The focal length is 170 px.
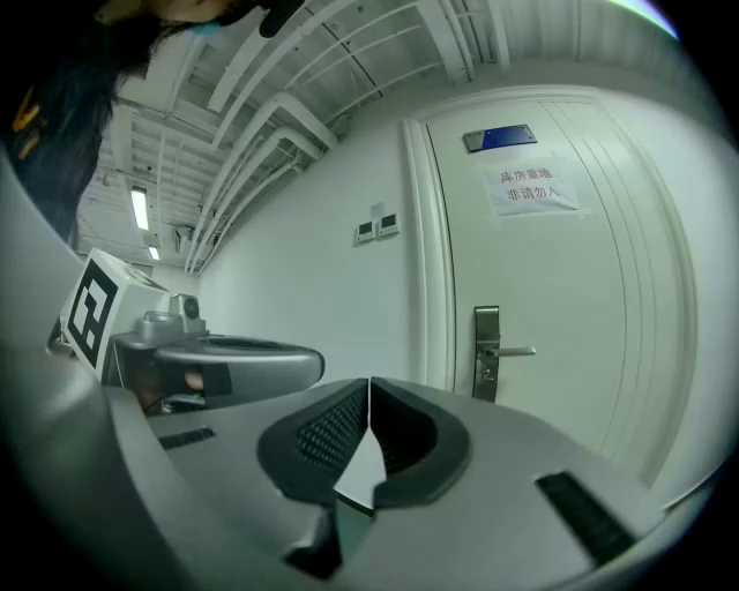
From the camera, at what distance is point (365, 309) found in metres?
0.69

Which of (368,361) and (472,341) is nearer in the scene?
(472,341)

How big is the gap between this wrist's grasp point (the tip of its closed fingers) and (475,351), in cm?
49.4

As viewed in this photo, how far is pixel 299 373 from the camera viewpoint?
104 millimetres

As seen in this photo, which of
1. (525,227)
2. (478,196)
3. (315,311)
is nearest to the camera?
(525,227)

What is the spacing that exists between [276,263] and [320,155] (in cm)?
84.3

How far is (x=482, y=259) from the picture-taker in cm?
47.9

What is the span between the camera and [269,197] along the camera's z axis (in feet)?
4.68

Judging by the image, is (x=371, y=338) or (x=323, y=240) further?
(x=323, y=240)

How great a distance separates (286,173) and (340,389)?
1.80m

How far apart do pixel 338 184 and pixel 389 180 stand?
339 millimetres

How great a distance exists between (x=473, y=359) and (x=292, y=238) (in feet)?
3.78

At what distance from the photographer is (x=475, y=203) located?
0.50m

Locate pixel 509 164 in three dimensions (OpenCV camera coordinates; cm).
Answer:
(48.9, -44.6, 43.0)

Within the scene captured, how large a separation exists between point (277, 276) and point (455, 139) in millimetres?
1249

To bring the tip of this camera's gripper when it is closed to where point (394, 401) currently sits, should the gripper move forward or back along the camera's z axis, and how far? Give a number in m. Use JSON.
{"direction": "back", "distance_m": 0.025}

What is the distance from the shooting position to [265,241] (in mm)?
1306

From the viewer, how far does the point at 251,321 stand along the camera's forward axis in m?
1.30

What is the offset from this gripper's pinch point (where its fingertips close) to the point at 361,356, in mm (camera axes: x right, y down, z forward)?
(-25, 205, 567)

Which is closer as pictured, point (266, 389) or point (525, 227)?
point (266, 389)

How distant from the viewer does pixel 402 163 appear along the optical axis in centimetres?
67.2

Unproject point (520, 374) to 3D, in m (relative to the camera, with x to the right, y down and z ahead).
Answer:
(0.429, 0.237, 0.380)

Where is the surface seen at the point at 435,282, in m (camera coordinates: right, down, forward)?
(0.212, -0.030, 0.539)

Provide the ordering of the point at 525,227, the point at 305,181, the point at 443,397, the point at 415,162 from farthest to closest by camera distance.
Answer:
the point at 305,181
the point at 415,162
the point at 525,227
the point at 443,397

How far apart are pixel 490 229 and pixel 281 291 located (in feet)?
3.72

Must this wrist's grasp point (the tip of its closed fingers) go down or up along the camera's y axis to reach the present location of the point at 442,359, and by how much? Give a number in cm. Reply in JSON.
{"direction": "down", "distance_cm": 16.0}

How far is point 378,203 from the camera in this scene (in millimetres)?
717
